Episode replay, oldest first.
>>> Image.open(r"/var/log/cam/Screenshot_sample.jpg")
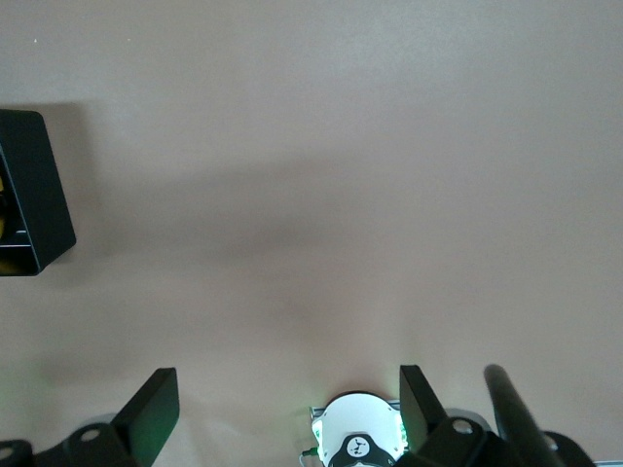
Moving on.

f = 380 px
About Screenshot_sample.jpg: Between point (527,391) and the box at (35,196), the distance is 904 millimeters.
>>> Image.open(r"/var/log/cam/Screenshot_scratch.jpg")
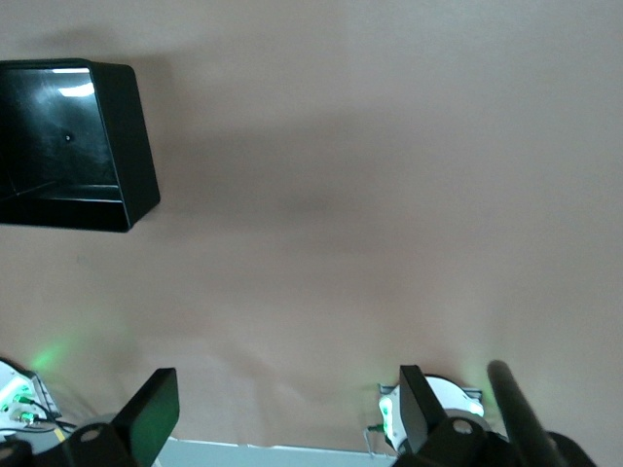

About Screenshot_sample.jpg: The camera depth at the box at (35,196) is 548 millimeters.
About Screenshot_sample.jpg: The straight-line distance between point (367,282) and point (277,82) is 352 millimeters.
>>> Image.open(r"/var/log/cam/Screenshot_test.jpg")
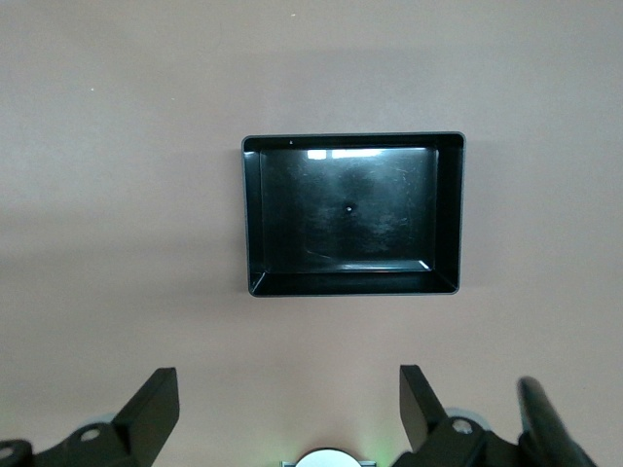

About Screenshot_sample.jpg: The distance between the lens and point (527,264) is 621 millimeters.
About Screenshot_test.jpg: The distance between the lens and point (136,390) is 724 millimeters.
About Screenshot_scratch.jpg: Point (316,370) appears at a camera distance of 754 millimeters.
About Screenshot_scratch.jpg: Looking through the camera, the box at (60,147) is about 634 millimeters away.
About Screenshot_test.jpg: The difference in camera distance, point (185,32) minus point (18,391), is -117 millimeters.
